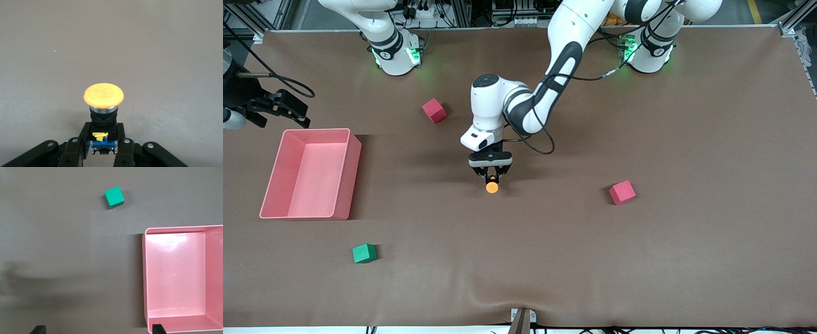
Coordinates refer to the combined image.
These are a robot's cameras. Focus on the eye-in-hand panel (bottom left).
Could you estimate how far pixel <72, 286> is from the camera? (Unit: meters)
0.627 meters
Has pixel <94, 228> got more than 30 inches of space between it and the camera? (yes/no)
no
